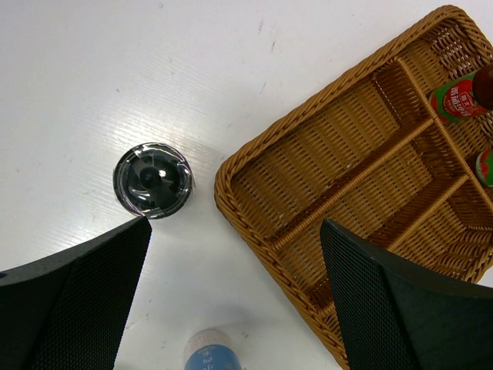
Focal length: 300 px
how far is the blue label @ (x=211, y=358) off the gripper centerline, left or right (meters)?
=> 0.026 meters left.
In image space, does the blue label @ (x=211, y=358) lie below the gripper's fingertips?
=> Yes.
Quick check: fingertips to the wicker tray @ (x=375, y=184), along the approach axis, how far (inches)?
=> Approximately 6.7 inches.
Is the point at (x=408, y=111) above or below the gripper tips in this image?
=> Above.
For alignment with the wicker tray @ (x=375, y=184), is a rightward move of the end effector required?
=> Yes.
